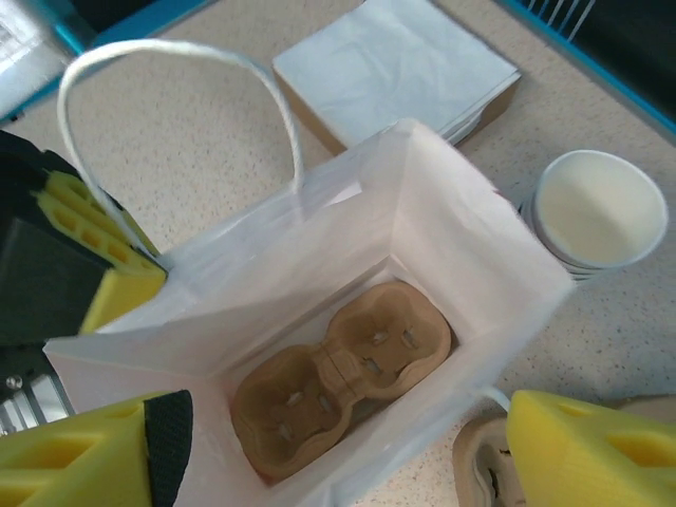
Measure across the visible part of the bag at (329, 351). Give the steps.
Real size ≈ 13.9 cm
Endpoints: (228, 219), (411, 457)
Apparent size = √((411 − 228)² + (457 − 219)²) = 300 px
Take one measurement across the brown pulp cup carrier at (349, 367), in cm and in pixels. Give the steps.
Real size ≈ 20.8 cm
Endpoints: (242, 444), (434, 307)
Apparent size = √((434 − 242)² + (444 − 307)²) = 236 px
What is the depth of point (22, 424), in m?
0.423
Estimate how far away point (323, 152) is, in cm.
51.0
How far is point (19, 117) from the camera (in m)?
0.563
